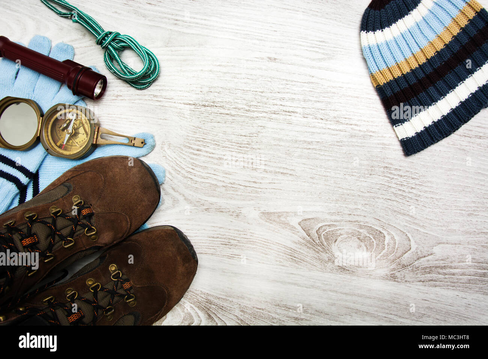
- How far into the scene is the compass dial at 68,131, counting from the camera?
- Looks like 428 mm.
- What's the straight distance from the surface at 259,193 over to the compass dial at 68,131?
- Estimated: 259 mm.
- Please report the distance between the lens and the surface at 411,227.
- About 452 mm from the camera.
